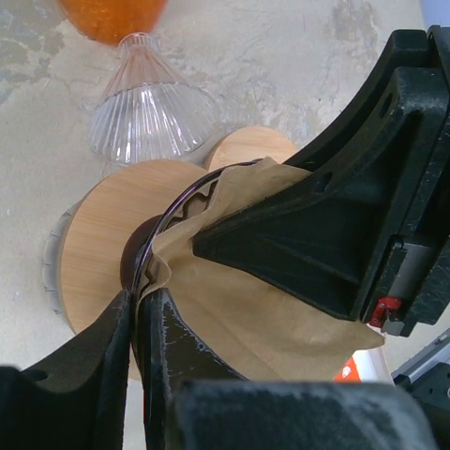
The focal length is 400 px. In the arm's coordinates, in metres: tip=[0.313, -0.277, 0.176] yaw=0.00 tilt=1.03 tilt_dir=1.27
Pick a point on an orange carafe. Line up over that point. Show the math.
Orange carafe: pixel (106, 19)
Spot straight below the gripper: (55, 284)
Gap right in the image ≈ 0.022 m
Gap up in the image ≈ 0.194 m
Image right, in the arm's axes = (cos(yaw), sin(yaw)) = (cos(0.00), sin(0.00)) = (1.000, 0.000)
Image up, in the arm's axes = (-sin(yaw), cos(yaw)) = (0.000, 1.000)
Move = gap right × image right + gap up × image up = 0.022 × (1.000, 0.000) + 0.194 × (0.000, 1.000) = (0.022, 0.194) m
Target = tip + move = (0.313, -0.277) + (0.022, 0.194) = (0.335, -0.083) m
Distance to move = √(0.022² + 0.194²) = 0.195 m
Lined up before moving (within 0.02 m)? 0.195 ≥ 0.02, so no
